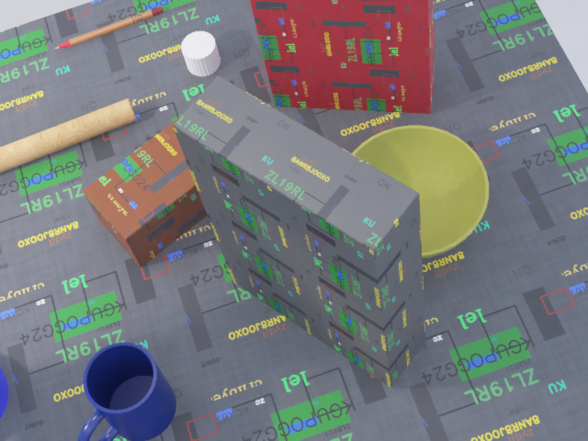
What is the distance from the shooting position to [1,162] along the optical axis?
117.7 cm

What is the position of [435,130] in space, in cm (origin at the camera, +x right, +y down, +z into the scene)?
(13.7, -8.7, 109.9)

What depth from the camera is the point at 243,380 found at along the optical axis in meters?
1.055

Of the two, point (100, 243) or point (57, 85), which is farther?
point (57, 85)

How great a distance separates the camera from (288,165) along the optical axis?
82.7 cm

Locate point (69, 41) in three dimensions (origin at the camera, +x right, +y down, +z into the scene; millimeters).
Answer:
(-250, -199, 1260)

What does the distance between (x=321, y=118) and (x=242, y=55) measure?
12.2 centimetres

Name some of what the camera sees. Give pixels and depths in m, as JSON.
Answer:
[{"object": "box", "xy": [310, 228], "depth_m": 0.835}, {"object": "cap", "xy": [200, 53], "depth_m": 1.199}]

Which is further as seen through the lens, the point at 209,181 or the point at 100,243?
the point at 100,243

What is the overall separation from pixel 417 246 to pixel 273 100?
37.9 centimetres

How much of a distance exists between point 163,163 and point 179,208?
0.157ft

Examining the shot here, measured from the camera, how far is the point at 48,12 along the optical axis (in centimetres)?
240.5

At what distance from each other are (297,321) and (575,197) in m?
0.298

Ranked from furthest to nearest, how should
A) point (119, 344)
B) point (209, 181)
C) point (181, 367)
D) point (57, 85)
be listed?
point (57, 85), point (181, 367), point (119, 344), point (209, 181)

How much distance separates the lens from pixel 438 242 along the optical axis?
1.088 metres

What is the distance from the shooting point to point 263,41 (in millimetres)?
1094

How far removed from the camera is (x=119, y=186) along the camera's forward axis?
1097 mm

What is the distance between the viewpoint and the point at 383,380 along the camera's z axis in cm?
103.1
